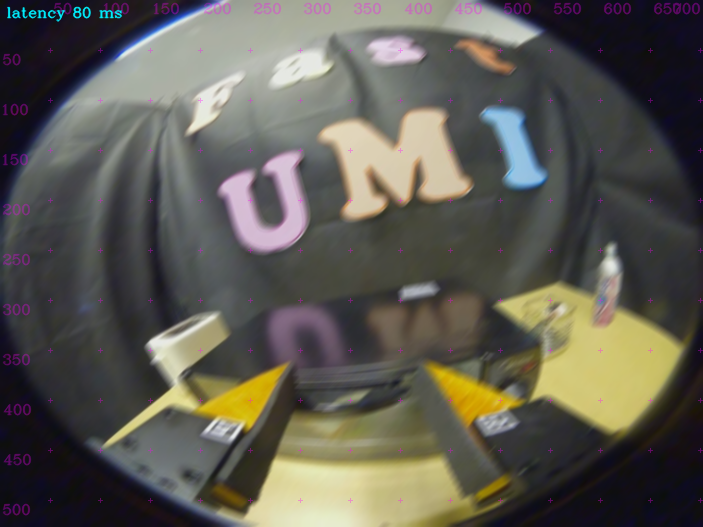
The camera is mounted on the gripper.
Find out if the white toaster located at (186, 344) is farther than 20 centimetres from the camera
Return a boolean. True
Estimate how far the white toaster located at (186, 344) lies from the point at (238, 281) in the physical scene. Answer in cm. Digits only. 36.8
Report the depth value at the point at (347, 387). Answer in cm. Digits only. 14.9
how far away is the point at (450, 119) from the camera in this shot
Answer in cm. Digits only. 52.2
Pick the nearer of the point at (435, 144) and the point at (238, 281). point at (435, 144)
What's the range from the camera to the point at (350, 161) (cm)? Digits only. 59.0
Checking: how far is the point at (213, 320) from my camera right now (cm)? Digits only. 52.7
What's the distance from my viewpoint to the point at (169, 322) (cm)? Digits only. 73.5
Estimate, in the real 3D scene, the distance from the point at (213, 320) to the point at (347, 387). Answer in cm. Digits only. 52.1
